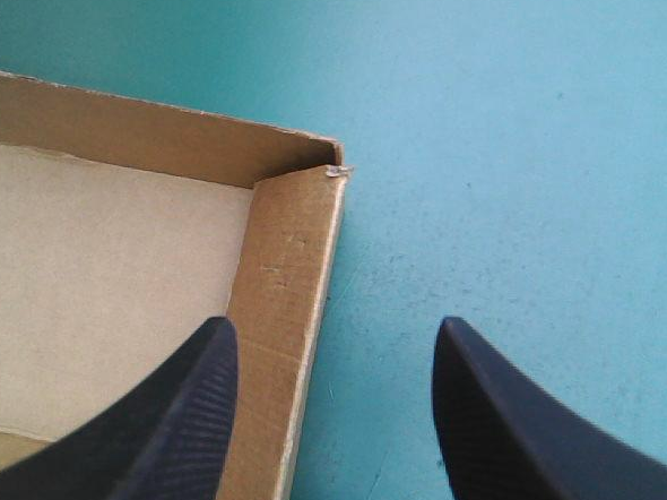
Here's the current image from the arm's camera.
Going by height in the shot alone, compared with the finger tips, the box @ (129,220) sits higher.
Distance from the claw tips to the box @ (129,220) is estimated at 276 millimetres.
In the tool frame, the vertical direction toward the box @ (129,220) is down.
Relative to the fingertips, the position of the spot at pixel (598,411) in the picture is lower.
